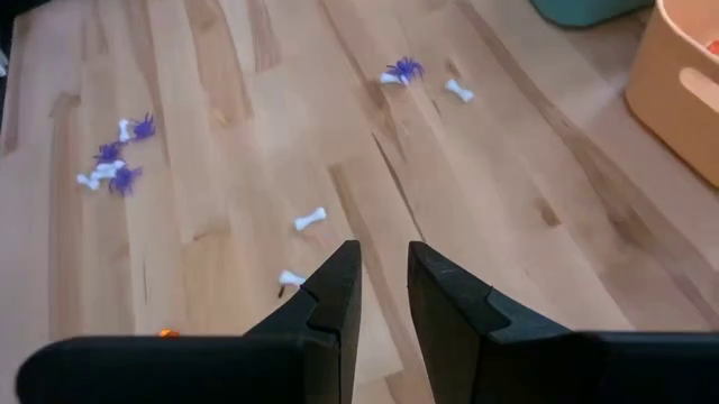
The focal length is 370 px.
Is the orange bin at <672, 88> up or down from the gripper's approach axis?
up

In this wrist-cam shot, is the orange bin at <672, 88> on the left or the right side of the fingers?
right

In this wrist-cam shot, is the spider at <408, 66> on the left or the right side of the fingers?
right

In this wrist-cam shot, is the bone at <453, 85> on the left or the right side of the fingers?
right

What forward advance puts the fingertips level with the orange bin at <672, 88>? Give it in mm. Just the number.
123

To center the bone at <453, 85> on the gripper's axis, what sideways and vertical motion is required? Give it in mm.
right by 68, then up by 39

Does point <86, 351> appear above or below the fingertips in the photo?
below

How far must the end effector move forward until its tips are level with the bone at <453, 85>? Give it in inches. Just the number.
8.5

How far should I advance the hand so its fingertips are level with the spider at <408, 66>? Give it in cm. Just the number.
23.9

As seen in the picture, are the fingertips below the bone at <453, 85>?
yes

